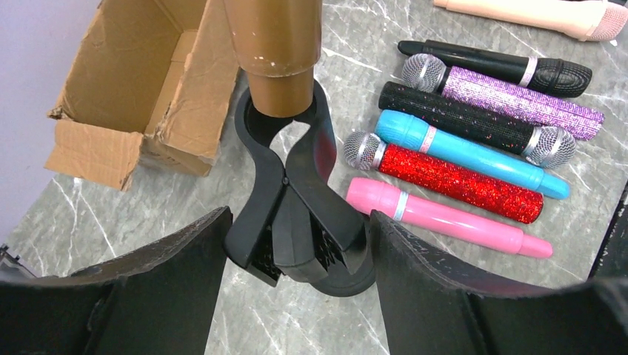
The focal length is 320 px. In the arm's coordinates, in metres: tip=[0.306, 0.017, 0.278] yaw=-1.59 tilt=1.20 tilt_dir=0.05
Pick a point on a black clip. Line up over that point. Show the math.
Black clip: at (297, 231)
Going straight down, the gripper lands at: (300, 216)
Gap right in the image: about 0.005 m
Gap up in the image: about -0.011 m
Image right, in the arm's axes = (cos(yaw), sin(yaw)) = (cos(-1.59), sin(-1.59)) = (-0.019, -1.000)
Image up, in the arm's axes = (-sin(yaw), cos(yaw)) = (1.000, -0.019)
Move = gap right * image right + gap up * image up = 0.005 * (-0.019, -1.000) + (-0.011) * (1.000, -0.019) = (-0.011, -0.005) m
Target = tip + move = (0.306, 0.017) + (-0.011, -0.005) = (0.295, 0.012) m
Distance to move = sqrt((-0.011)^2 + (-0.005)^2) = 0.012 m
Lined up to begin with (within 0.02 m)? 0.012 < 0.02, so yes
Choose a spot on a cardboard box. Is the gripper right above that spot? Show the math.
Cardboard box: at (140, 109)
Going straight down, the gripper lands at: (300, 216)
Gap right in the image: about -0.302 m
Gap up in the image: about 0.215 m
Image right, in the arm's axes = (cos(yaw), sin(yaw)) = (cos(-1.59), sin(-1.59)) = (-0.019, -1.000)
Image up, in the arm's axes = (-sin(yaw), cos(yaw)) = (1.000, -0.019)
Move = gap right * image right + gap up * image up = -0.302 * (-0.019, -1.000) + 0.215 * (1.000, -0.019) = (0.221, 0.298) m
Target = tip + move = (0.306, 0.017) + (0.221, 0.298) = (0.527, 0.315) m
Distance to move = sqrt(0.221^2 + 0.298^2) = 0.371 m
Lined up (within 0.02 m)? 0.371 >= 0.02, so no
